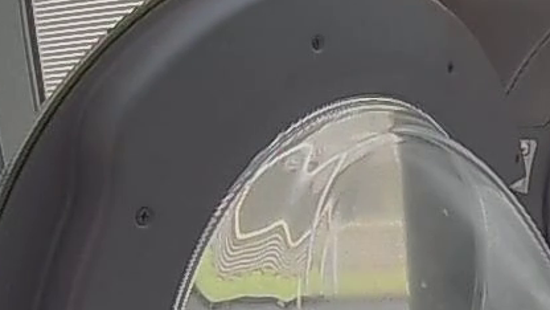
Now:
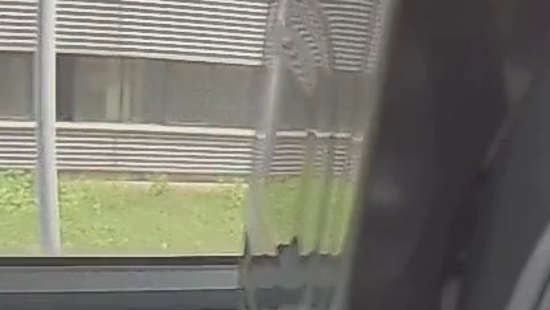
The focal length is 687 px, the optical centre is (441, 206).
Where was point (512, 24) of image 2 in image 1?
[478, 43]
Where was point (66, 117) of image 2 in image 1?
hidden
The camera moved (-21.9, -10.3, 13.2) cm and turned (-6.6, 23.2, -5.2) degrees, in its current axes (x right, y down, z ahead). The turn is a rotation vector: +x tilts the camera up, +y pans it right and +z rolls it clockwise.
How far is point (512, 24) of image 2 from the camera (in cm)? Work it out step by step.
In image 1: (478, 43)
Lens distortion: small
Corrected for the turn = (478, 43) rotated by (6.6, -23.2, 5.2) degrees = (206, -66)
Parallax in x = 206 − 512 = -306 px
Pixels from centre = 206 − 441 = -235 px
Depth = (focal length × move right − pixels from centre × move ahead) ÷ parallax = (687 × (-21.9) − (-235) × 13.2) ÷ (-306) = (-15045.3 − (-3102)) ÷ (-306) = -11943.3 ÷ (-306) = 39.0 cm
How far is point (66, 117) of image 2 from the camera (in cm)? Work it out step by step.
In image 1: hidden, so can't triangulate
Depth by eye ≈ 93.9 cm
